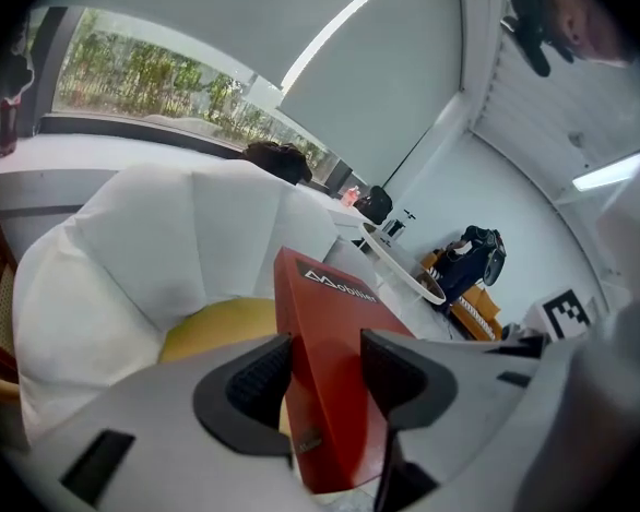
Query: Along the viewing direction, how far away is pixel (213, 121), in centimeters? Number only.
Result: 52.6
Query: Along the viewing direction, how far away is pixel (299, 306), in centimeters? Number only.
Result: 11.2
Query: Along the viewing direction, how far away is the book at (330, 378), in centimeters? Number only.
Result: 7.9
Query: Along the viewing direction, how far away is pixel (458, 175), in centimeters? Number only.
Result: 204.6
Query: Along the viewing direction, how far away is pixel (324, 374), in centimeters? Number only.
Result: 7.9
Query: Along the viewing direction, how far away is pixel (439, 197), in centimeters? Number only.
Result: 226.7
